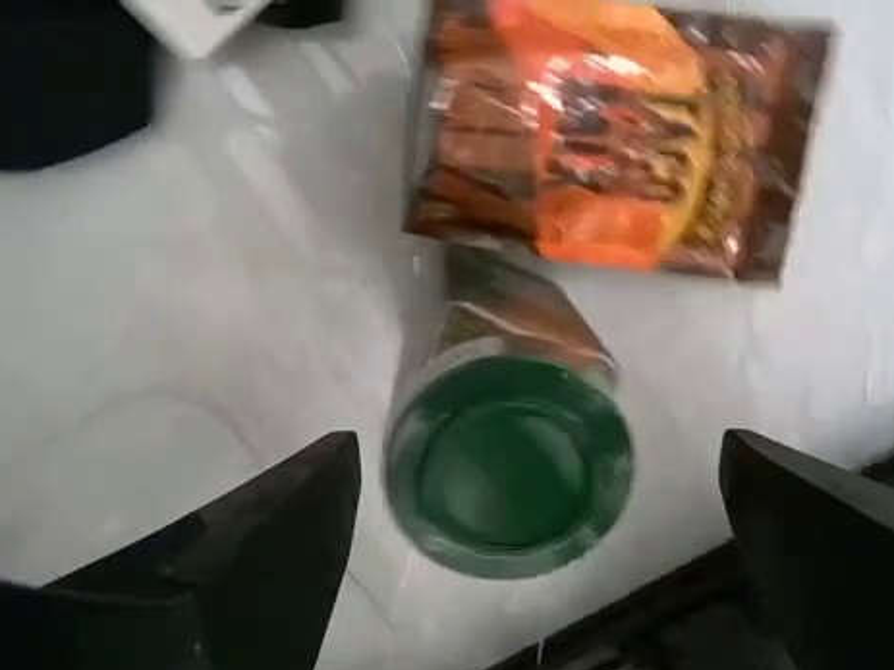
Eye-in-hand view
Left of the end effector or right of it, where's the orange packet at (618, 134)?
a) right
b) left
a
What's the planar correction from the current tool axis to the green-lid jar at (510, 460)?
0.006 m left / 0.002 m down
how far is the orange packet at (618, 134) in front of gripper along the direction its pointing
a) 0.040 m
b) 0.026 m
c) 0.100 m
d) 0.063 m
c
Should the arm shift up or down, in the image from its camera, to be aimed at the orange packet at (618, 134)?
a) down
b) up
b
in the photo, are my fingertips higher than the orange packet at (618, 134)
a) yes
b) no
b
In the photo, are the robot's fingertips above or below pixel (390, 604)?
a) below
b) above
b
